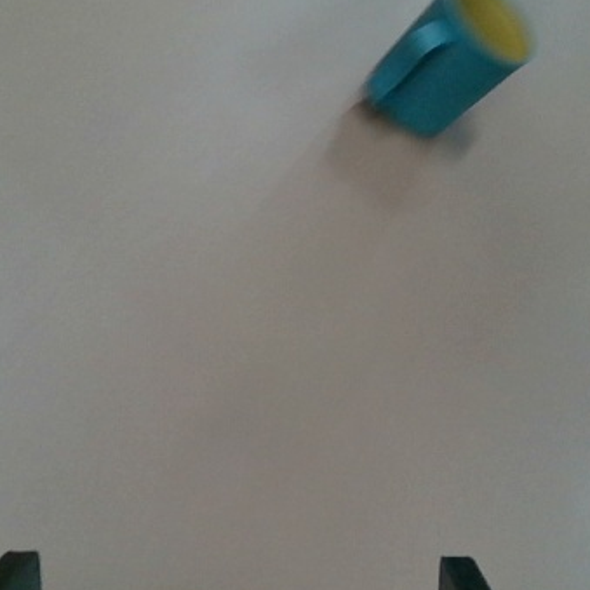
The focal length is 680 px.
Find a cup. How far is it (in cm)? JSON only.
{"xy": [470, 37], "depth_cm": 46.1}
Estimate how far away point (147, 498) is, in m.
0.319
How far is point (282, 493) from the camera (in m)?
0.358
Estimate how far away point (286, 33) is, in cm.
51.1
